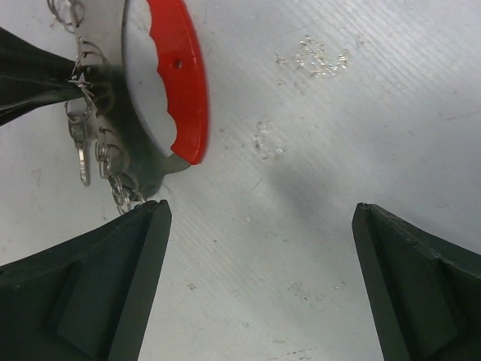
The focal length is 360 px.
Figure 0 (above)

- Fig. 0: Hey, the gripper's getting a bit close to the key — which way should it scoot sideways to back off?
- Right
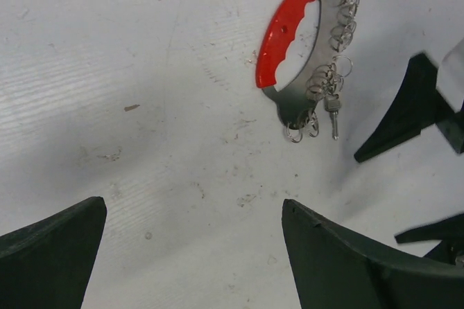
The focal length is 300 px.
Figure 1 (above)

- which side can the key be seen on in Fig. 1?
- Right
